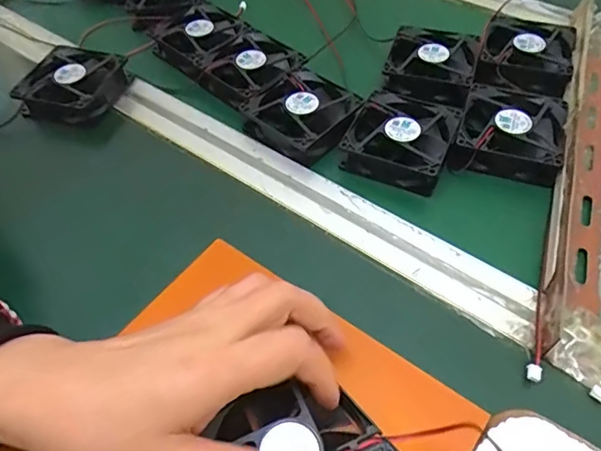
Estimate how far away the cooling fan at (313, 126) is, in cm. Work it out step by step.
Endpoints: (253, 98), (337, 144)
True size ≈ 8.3 cm
Size in pixels = √((337 - 253)² + (144 - 98)²) = 96 px
Focal length ≈ 500 px
Depth = focal length × true size / size in pixels = 500 × 8.3 / 96 = 43.2 cm
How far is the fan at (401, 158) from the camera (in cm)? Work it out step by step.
Endpoints: (344, 135), (443, 167)
True size ≈ 8.6 cm
Size in pixels = √((443 - 344)² + (167 - 135)²) = 104 px
Depth = focal length × true size / size in pixels = 500 × 8.6 / 104 = 41.3 cm
